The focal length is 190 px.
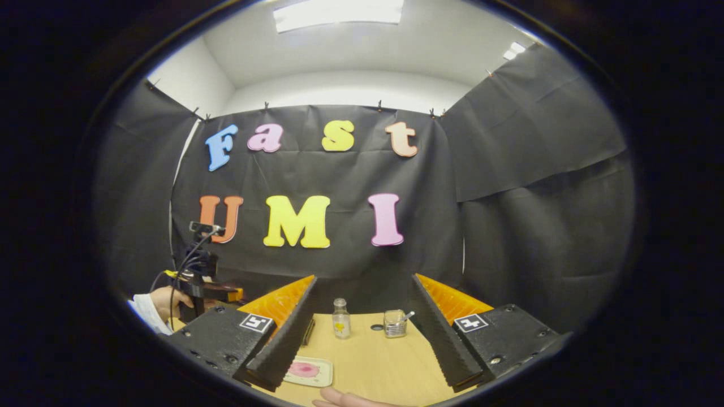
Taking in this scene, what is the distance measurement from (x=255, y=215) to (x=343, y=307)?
0.723 meters

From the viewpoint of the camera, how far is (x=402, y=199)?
103.1cm

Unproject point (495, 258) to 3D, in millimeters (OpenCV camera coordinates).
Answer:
(702, 303, 742)

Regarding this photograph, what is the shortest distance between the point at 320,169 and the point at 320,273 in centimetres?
66.8

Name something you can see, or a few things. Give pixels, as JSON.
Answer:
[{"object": "pale tray", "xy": [308, 371]}]

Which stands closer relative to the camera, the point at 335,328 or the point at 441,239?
the point at 335,328

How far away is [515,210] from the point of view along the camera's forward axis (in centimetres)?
65.3

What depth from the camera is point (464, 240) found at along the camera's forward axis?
39.72 inches

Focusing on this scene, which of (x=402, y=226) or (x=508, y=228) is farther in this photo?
(x=402, y=226)

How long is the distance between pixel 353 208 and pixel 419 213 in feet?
1.308

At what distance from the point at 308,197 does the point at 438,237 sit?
802mm

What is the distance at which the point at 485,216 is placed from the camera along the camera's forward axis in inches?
33.79

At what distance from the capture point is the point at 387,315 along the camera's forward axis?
1.881 feet

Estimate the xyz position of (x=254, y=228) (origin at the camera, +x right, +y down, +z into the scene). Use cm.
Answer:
(-60.4, 13.1, 87.1)

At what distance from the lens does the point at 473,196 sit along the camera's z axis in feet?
3.146

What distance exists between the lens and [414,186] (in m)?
1.052

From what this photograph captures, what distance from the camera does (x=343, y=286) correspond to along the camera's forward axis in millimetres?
877
